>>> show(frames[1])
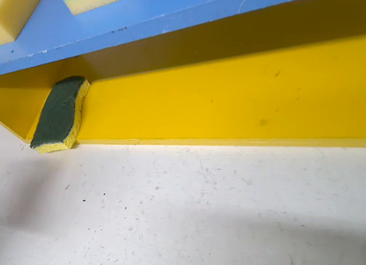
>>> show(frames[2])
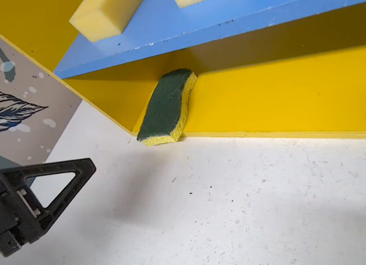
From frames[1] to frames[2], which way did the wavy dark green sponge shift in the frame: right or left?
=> right
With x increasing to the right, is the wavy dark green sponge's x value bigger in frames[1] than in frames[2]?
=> no
